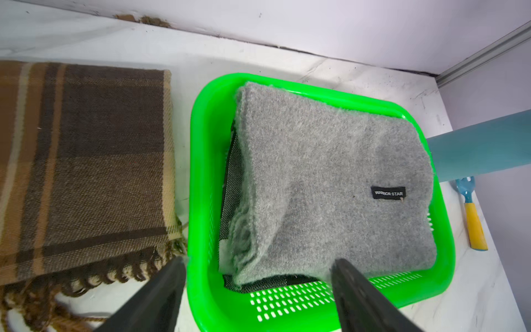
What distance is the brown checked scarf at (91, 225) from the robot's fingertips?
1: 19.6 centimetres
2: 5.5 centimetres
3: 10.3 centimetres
1
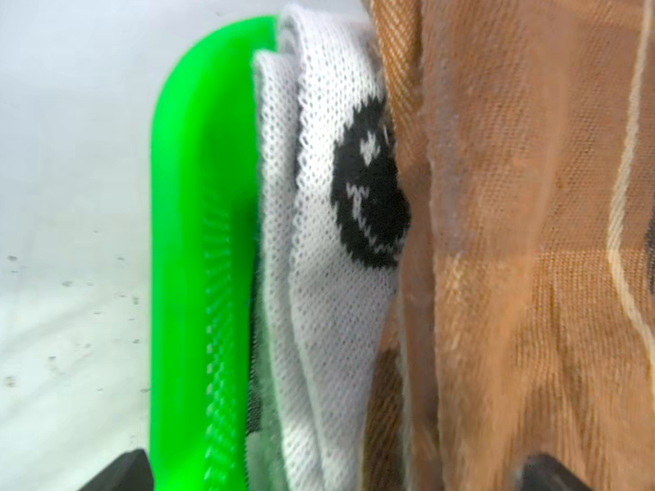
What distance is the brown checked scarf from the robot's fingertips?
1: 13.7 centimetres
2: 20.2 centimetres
1
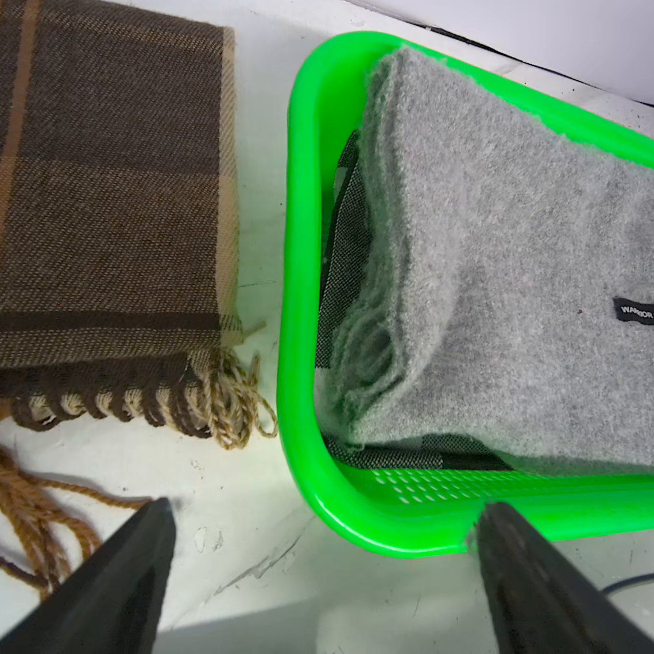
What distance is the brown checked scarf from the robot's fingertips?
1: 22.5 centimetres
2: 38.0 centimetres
1
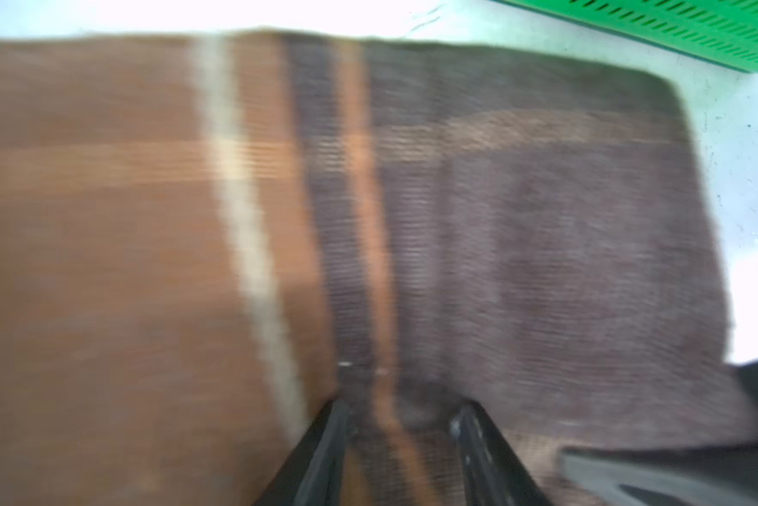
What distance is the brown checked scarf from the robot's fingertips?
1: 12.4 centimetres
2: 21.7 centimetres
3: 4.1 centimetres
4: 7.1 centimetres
4
